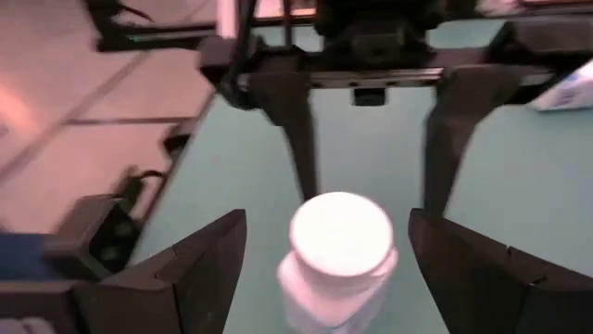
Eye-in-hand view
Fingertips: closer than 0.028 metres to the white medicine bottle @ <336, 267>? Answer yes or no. Yes
